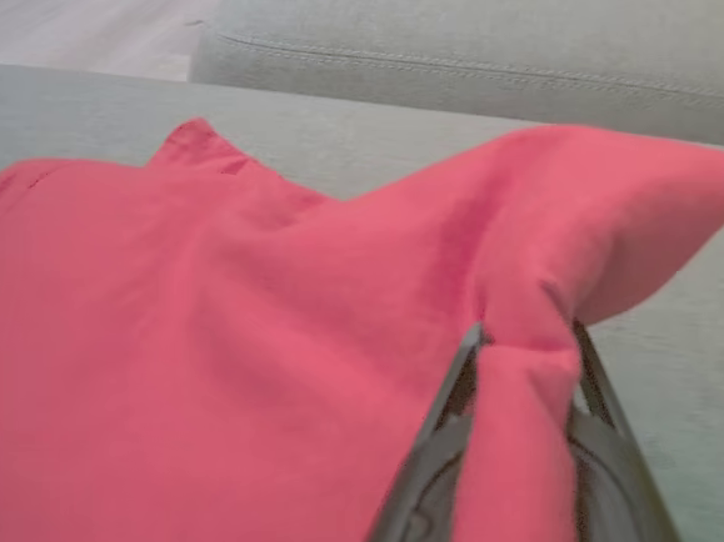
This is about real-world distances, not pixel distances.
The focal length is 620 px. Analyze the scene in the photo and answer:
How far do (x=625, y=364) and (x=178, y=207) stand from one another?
0.134 m

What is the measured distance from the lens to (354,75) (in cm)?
47.3

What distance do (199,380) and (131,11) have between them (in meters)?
1.480

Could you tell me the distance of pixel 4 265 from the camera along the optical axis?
0.178 m

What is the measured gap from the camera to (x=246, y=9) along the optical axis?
0.518 meters

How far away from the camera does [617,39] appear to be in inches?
17.14

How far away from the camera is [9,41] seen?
1.352 meters

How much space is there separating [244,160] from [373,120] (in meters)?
0.109

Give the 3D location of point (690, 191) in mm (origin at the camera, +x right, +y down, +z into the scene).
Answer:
(54, -14, 94)

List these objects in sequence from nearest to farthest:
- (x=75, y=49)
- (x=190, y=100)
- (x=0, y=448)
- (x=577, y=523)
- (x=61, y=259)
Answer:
(x=577, y=523)
(x=0, y=448)
(x=61, y=259)
(x=190, y=100)
(x=75, y=49)

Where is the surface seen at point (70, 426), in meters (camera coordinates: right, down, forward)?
(-0.054, 0.030, 0.133)

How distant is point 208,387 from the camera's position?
13.1cm

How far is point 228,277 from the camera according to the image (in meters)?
0.144

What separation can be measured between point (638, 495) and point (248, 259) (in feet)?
0.328

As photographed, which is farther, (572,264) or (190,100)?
(190,100)

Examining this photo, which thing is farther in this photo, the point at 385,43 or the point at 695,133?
the point at 385,43

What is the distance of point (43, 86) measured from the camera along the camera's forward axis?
0.366m

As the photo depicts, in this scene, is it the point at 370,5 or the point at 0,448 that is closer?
the point at 0,448

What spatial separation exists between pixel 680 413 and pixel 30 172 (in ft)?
0.660

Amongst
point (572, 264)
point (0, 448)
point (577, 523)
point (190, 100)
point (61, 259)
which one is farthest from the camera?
point (190, 100)

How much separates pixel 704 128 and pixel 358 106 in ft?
0.842

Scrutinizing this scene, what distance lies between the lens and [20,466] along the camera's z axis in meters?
0.129

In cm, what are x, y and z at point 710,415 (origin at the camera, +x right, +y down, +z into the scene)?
(10.0, 4.2, 16.0)
